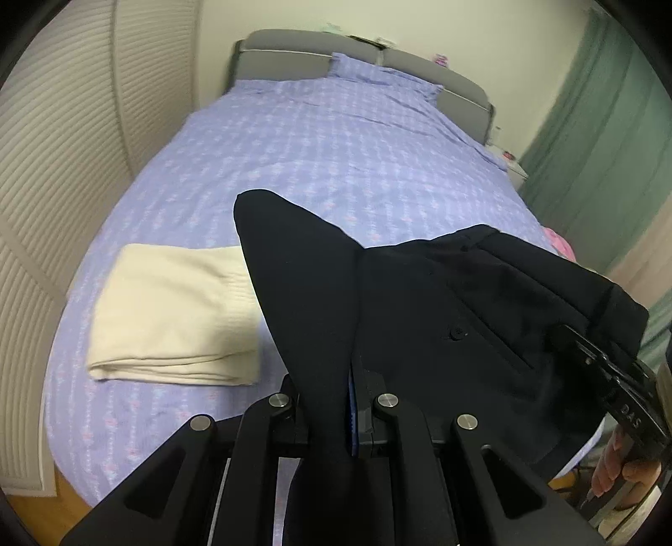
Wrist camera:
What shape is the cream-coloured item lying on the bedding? Roughly rectangular
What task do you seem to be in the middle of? Folding clothes on a bed
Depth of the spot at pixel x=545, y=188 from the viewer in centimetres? About 144.5 centimetres
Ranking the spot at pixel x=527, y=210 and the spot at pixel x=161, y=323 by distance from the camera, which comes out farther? The spot at pixel x=527, y=210
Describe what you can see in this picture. A black garment is held up by grippers over a bed with lavender patterned bedding, where a folded cream-coloured cloth item lies, with a green curtain to the right and white louvred doors to the left.
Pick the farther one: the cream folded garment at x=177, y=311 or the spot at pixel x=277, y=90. The spot at pixel x=277, y=90
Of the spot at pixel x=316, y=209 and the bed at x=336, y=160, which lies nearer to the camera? The spot at pixel x=316, y=209
